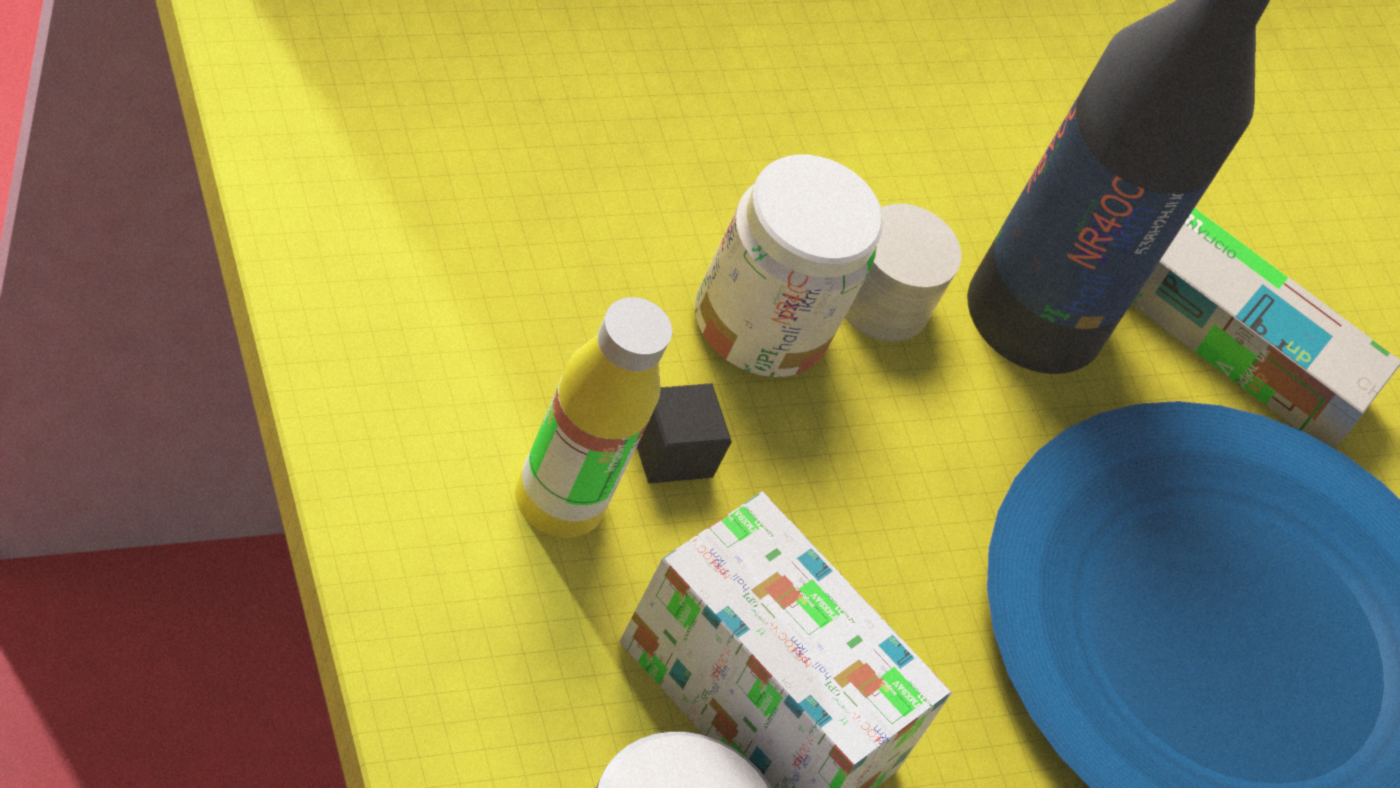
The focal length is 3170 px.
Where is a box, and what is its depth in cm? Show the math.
Location: (1265, 331)
Endpoints: (1230, 377), (1298, 285)
Span in the image = √((1298 - 1230)² + (377 - 285)²) = 114 px
Actual span ≈ 5.9 cm
Distance = focal length · actual span / span in the image = 3170 · 5.9 / 114 = 164.1 cm
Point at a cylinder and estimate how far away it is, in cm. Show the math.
Location: (905, 274)
Endpoints: (885, 340), (928, 211)
Span in the image = √((928 - 885)² + (340 - 211)²) = 136 px
Actual span ≈ 6.8 cm
Distance = focal length · actual span / span in the image = 3170 · 6.8 / 136 = 158.5 cm
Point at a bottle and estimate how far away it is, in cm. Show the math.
Location: (594, 421)
Endpoints: (553, 396), (640, 437)
Span in the image = √((640 - 553)² + (437 - 396)²) = 96 px
Actual span ≈ 4.3 cm
Distance = focal length · actual span / span in the image = 3170 · 4.3 / 96 = 142.0 cm
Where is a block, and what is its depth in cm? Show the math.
Location: (684, 435)
Endpoints: (679, 386), (687, 479)
Span in the image = √((687 - 679)² + (479 - 386)²) = 93 px
Actual span ≈ 4.4 cm
Distance = focal length · actual span / span in the image = 3170 · 4.4 / 93 = 150.0 cm
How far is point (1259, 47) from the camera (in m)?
1.794
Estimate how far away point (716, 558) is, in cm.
139.6
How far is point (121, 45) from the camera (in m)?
1.859
